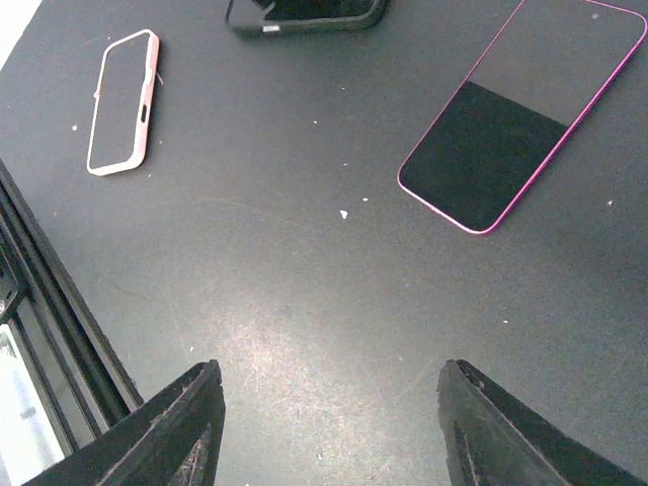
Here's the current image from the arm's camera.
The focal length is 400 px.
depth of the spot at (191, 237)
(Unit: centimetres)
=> 33.8 centimetres.
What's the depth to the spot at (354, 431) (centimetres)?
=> 24.5 centimetres.
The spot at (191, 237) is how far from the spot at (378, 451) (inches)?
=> 8.6 inches.
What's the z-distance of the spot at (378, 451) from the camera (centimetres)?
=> 23.6 centimetres.
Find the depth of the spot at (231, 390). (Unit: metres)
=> 0.291 metres.
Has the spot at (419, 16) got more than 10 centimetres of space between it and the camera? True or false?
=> True.
